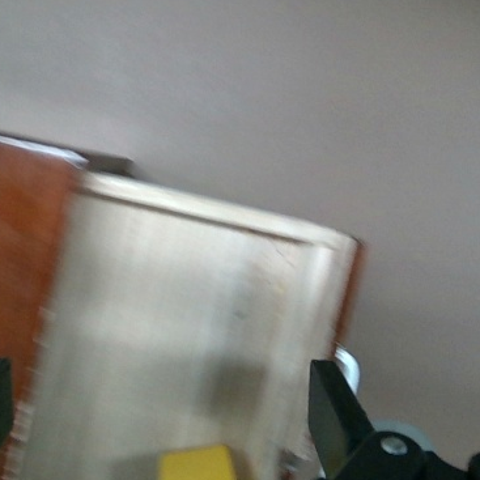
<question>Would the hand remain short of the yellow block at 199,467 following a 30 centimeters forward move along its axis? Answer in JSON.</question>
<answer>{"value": false}</answer>
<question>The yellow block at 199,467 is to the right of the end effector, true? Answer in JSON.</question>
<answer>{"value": true}</answer>
